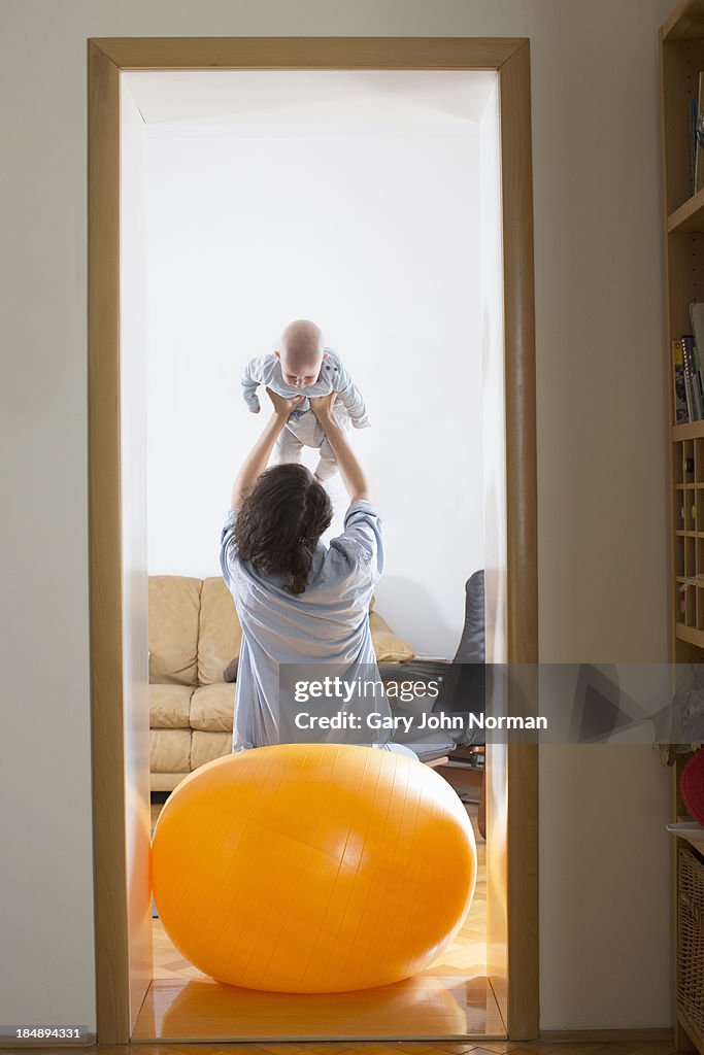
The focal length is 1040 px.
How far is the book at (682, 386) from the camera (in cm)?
233.6
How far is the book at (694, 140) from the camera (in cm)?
231.8
